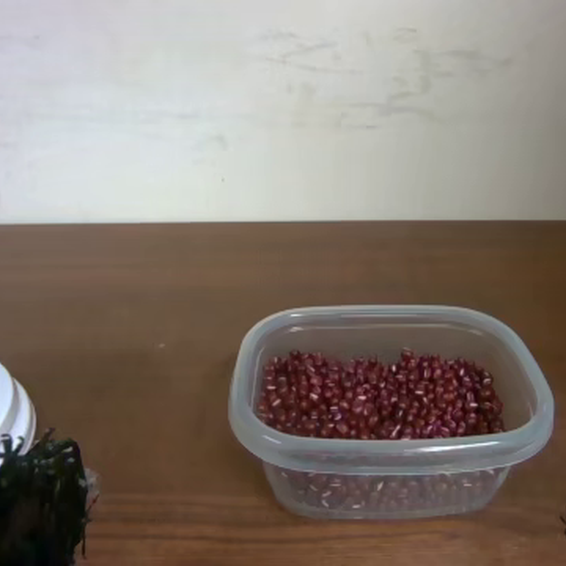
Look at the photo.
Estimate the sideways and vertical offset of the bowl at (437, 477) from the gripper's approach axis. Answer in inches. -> right: 1.9; down: 4.5
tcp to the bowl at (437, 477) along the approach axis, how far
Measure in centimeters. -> 11.1
